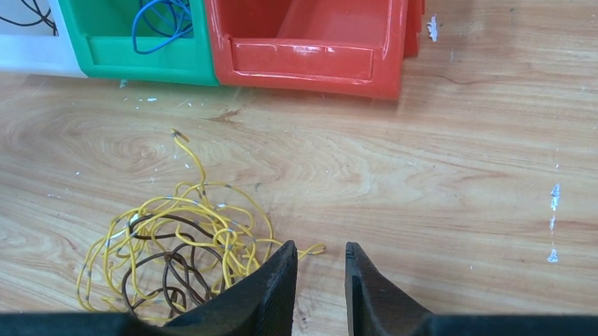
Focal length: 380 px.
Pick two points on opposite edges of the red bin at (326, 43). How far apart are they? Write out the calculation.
True size ≈ 12.9 cm
Opposite edges: (211, 46), (417, 46)
Size in pixels = 417 - 211 = 206 px
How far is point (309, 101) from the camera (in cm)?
26.0
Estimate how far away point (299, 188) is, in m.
0.234
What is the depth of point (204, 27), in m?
0.230
